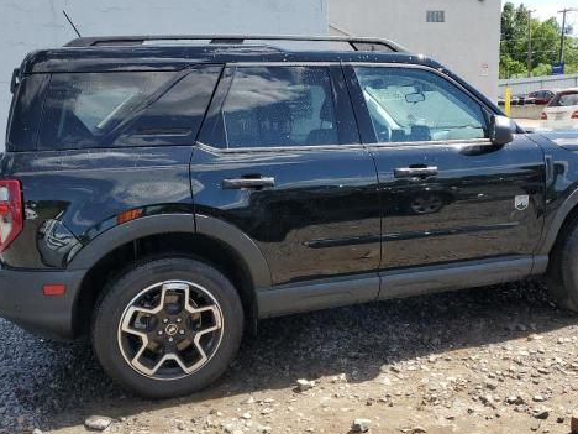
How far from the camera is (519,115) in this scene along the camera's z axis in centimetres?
3726

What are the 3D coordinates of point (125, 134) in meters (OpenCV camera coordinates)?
(-0.88, -0.44, 3.57)

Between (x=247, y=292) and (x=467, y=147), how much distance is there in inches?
64.6

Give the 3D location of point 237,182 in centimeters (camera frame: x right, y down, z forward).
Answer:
(-28, -19, 358)

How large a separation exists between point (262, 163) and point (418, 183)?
97cm

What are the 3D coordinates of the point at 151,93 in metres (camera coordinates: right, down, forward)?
(-0.75, -0.67, 3.63)

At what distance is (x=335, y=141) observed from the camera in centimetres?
388

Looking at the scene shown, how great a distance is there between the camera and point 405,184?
3.89 meters

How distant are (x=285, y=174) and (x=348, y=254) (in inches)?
24.0

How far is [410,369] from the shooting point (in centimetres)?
392

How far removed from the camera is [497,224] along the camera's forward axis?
415 cm

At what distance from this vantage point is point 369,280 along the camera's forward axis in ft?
12.8

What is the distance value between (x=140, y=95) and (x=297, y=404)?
6.22ft

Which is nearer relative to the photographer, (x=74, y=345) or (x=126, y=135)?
(x=126, y=135)

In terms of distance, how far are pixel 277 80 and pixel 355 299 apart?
54.0 inches

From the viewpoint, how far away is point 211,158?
360 cm

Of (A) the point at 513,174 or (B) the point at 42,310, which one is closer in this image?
(B) the point at 42,310

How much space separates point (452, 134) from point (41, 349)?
3.01 meters

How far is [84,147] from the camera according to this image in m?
3.49

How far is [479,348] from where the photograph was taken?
13.7 feet
